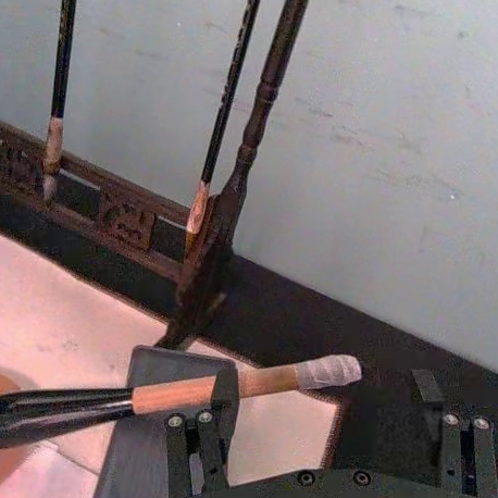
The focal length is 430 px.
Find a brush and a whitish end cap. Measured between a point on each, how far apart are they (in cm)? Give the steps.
Brush: at (54, 137), depth ≈ 30.0 cm
Whitish end cap: at (333, 371), depth ≈ 21.9 cm
Difference across the image ≈ 23.8 cm
Depth difference = 30.0 − 21.9 = 8.1 cm
Total distance = √(difference across the image² + depth difference²) = √(23.8² + 8.1²) = 25.1 cm
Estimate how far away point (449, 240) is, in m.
0.426
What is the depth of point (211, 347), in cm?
34.5
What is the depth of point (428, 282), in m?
0.447
